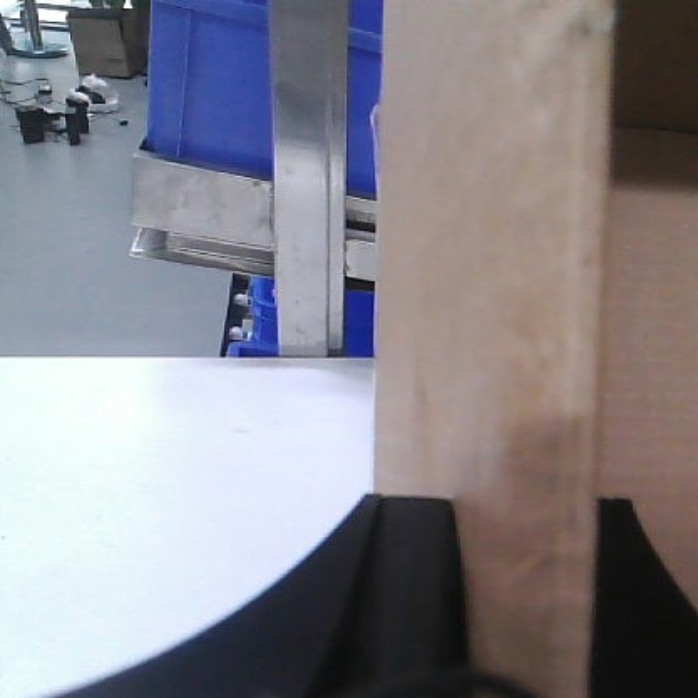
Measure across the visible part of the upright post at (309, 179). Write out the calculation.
Physical size ~ 6.5 cm
Edge pixels: (273, 179), (345, 179)
Apparent size = 345 - 273 = 72 px
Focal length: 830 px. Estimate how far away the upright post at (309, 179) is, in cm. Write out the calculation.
Depth = focal length * physical size / apparent size = 830 * 6.5 / 72 = 74.9 cm
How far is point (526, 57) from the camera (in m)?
0.09
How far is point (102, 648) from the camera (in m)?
0.52
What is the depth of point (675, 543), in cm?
34.5
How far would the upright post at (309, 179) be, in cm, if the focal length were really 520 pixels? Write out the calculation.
Depth = focal length * physical size / apparent size = 520 * 6.5 / 72 = 46.9 cm
